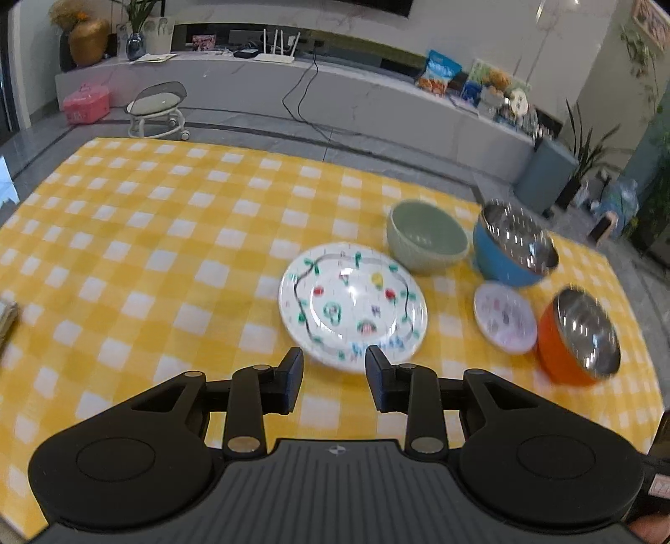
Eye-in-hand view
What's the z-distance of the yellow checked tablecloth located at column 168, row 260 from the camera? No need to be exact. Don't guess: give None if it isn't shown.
30cm
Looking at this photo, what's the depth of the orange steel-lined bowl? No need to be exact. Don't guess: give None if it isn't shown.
30cm
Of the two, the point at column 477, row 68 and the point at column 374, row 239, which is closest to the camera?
The point at column 374, row 239
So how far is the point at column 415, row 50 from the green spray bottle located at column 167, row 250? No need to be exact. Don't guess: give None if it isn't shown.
None
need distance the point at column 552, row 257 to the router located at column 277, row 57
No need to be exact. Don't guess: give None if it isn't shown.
158cm
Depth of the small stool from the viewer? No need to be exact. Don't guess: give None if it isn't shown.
102cm
